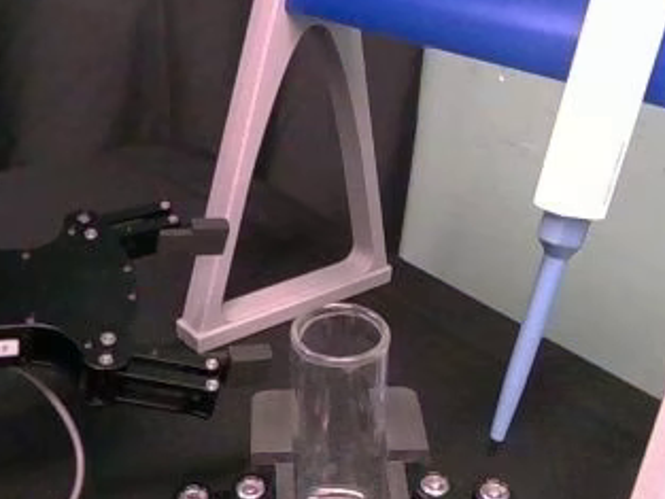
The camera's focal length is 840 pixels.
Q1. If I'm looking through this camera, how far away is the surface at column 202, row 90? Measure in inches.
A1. It's roughly 34.1 in from the lens.

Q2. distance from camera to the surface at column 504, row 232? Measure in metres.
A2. The surface at column 504, row 232 sits about 1.000 m away.

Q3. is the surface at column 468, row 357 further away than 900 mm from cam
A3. no

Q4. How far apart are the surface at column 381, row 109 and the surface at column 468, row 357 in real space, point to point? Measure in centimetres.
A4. Approximately 52.3 cm.

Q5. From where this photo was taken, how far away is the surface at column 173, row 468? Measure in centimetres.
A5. It's about 43.5 cm away.

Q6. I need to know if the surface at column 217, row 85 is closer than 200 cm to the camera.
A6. yes

